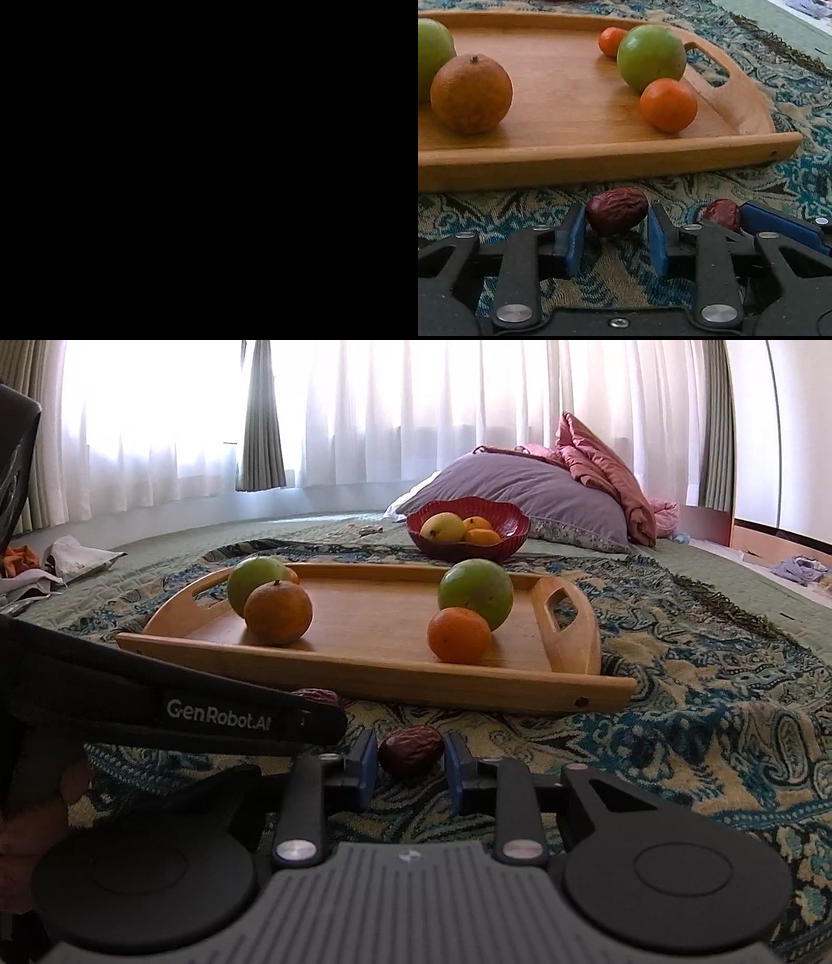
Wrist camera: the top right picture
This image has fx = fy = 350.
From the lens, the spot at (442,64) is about one hundred ninety-three millimetres away.
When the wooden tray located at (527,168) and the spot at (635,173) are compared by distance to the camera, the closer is the wooden tray located at (527,168).
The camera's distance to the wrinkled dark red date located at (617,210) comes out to one hundred fifty-three millimetres.
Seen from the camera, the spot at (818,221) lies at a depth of one hundred fifty-seven millimetres.
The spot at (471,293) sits eighty-two millimetres from the camera.
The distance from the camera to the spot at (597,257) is one hundred sixty-three millimetres.
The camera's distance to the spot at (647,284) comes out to one hundred fifty-six millimetres.
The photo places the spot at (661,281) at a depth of one hundred fifty-nine millimetres.
